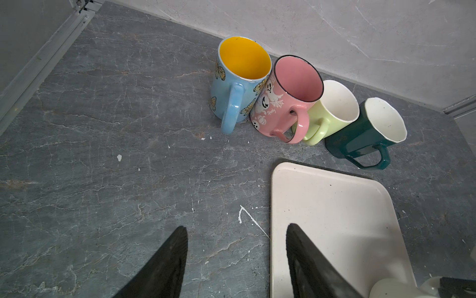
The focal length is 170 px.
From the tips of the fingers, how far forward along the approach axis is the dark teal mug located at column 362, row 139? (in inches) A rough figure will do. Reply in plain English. 8 inches from the fingertips.
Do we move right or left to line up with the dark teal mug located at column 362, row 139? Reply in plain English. Easy: right.
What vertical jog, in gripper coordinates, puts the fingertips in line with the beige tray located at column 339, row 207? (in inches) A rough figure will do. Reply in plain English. Go 6 inches down.
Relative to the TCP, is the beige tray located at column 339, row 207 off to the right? yes
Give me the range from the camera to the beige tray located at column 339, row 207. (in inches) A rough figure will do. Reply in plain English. 13 inches.
